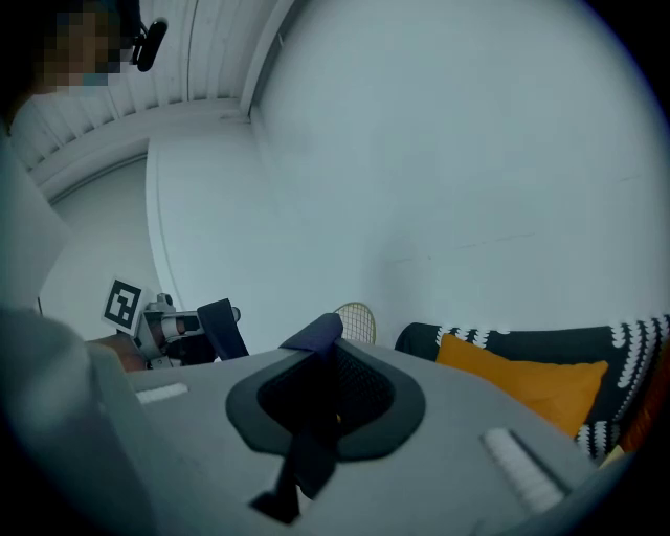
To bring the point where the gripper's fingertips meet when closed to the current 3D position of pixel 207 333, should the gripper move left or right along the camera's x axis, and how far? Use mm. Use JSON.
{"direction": "left", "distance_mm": 154}

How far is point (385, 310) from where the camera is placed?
0.75 metres

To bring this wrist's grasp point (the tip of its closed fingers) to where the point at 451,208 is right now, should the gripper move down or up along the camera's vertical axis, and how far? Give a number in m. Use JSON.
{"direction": "up", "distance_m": 0.224}

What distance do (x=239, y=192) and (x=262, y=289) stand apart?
0.79m

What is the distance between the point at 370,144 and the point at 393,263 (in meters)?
0.48

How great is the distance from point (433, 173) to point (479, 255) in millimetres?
286

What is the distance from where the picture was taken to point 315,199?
0.88m

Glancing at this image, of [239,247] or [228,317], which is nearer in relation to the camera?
[228,317]

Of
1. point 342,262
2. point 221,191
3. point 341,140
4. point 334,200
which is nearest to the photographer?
point 341,140

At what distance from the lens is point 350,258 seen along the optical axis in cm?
82.9

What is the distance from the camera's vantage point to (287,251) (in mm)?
1225

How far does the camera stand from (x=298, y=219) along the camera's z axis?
108.2 centimetres

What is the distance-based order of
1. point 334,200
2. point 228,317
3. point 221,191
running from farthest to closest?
point 221,191
point 334,200
point 228,317

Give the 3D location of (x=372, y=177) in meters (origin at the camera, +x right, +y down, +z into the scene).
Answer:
(0.150, -0.348, 0.569)

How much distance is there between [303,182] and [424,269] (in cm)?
84.4

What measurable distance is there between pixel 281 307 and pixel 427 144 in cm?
124.5

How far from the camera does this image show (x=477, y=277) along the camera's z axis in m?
0.39

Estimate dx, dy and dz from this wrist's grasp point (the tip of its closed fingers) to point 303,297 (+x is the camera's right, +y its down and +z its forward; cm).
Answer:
(-24.3, 20.7, 113.4)

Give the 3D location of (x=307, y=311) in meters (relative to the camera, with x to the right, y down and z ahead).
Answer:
(-0.219, 0.373, 1.243)

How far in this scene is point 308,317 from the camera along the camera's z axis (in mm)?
1245

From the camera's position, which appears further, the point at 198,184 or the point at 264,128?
the point at 264,128

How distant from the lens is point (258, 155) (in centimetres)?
116.8

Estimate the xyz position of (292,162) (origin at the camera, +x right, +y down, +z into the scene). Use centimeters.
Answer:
(-27.9, -68.8, 93.4)

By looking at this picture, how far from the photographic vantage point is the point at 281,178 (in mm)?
1096

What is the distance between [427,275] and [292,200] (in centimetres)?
97.6

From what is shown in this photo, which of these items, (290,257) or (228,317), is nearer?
(228,317)

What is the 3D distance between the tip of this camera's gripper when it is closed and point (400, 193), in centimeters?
56.2
